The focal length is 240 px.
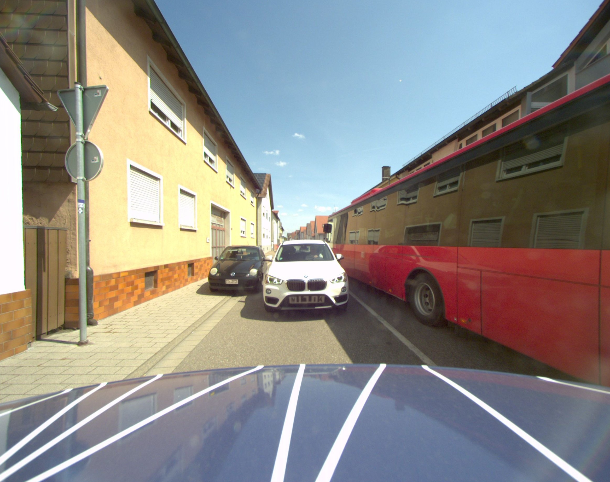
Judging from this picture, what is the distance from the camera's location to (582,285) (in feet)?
6.62

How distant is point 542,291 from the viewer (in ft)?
7.62

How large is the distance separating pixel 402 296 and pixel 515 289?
243cm

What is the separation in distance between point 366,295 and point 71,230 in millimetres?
7044

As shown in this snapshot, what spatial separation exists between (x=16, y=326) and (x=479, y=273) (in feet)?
20.0

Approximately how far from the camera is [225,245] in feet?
45.6

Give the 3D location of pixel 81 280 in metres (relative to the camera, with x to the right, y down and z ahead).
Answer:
(-3.79, 0.67, 3.98)

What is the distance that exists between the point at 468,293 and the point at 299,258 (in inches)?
205

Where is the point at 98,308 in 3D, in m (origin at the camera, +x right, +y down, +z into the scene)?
(-3.89, 1.28, 4.42)

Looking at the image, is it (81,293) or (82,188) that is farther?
(81,293)

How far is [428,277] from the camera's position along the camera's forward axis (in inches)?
160

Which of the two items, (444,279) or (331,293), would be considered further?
(331,293)

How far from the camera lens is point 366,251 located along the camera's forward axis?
693 centimetres

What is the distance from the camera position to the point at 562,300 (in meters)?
2.16

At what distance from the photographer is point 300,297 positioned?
4556 millimetres

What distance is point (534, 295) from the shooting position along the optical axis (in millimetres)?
2399

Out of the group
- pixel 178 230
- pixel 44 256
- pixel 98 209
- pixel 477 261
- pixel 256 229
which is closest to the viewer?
pixel 477 261

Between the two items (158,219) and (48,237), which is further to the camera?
(158,219)

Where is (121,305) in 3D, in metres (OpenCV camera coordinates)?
(-3.92, 1.38, 5.01)

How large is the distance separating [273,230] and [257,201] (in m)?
21.8

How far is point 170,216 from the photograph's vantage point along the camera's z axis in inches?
287

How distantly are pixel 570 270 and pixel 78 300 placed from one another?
620cm

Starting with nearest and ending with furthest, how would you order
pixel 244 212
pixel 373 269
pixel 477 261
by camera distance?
pixel 477 261
pixel 373 269
pixel 244 212
